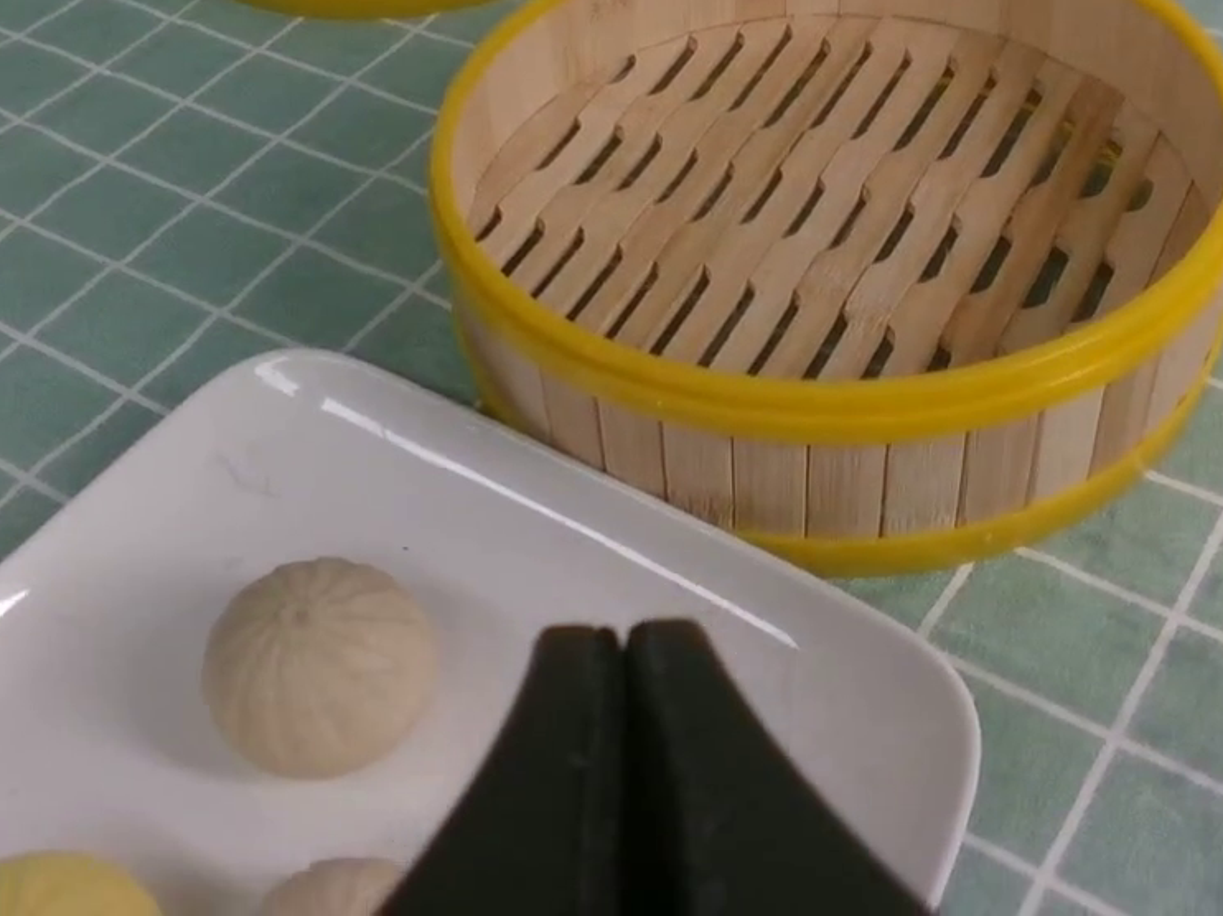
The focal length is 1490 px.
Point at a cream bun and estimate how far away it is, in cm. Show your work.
Location: (318, 664)
Edges: (237, 756), (396, 582)
Size in pixels = sqrt((396 - 237)**2 + (756 - 582)**2) = 236 px
Physical size ~ 5.2 cm
Distance = focal length * physical size / size in pixels = 1490 * 5.2 / 236 = 32.8 cm
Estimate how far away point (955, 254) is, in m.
0.425
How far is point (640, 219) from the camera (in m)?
0.443
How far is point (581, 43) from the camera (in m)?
0.490
